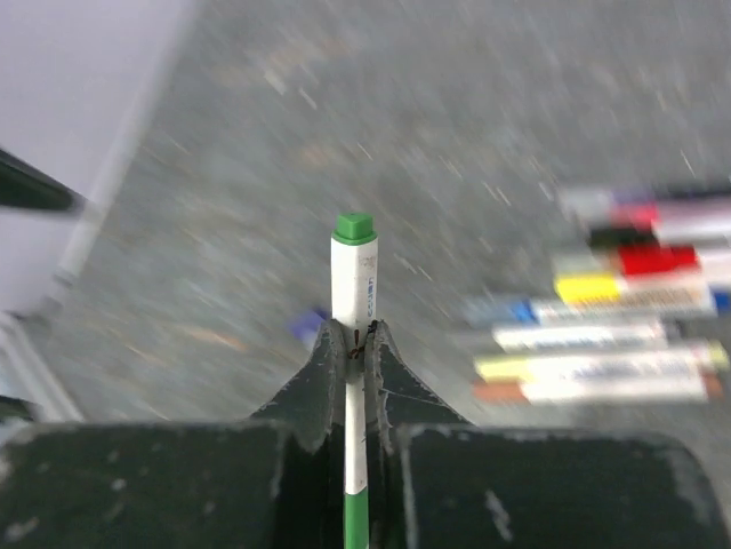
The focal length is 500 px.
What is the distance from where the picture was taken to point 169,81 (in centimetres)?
53.4

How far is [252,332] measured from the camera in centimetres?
40.4

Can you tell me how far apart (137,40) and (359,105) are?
368 mm

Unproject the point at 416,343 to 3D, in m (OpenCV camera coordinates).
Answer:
(0.034, 0.046, 0.328)

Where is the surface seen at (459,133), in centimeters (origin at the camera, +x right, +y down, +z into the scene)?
(6.5, -9.8, 34.1)

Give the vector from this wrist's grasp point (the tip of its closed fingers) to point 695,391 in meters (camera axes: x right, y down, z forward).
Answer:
(0.164, 0.040, 0.092)

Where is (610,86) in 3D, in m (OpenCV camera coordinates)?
(0.147, -0.113, 0.295)

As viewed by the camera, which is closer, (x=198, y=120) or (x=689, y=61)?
(x=689, y=61)

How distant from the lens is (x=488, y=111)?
1.093 feet

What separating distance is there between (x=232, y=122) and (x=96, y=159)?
0.227 m

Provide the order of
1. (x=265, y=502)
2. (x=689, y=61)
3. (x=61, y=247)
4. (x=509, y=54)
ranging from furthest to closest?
(x=61, y=247), (x=509, y=54), (x=689, y=61), (x=265, y=502)

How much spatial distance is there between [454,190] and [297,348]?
0.541 feet

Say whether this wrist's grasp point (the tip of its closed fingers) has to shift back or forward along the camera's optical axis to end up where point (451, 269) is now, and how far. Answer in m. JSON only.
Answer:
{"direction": "forward", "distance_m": 0.176}

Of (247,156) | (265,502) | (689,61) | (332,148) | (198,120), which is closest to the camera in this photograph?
(265,502)

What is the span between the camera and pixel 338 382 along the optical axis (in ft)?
0.322

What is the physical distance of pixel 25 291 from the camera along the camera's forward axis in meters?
0.613

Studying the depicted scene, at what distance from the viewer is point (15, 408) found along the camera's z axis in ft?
0.596

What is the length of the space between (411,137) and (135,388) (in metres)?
0.345

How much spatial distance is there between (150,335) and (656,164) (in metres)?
0.434

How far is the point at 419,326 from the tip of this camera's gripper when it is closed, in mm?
185

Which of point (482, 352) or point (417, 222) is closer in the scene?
point (482, 352)

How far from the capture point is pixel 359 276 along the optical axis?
0.129 metres

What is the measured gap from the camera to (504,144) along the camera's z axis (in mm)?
323

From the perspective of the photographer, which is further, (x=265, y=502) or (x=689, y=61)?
(x=689, y=61)

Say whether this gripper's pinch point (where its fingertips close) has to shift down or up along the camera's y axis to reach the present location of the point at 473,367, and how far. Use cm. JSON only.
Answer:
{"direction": "down", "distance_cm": 4.0}

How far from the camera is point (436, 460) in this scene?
0.106 feet

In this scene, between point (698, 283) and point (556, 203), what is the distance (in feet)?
0.287
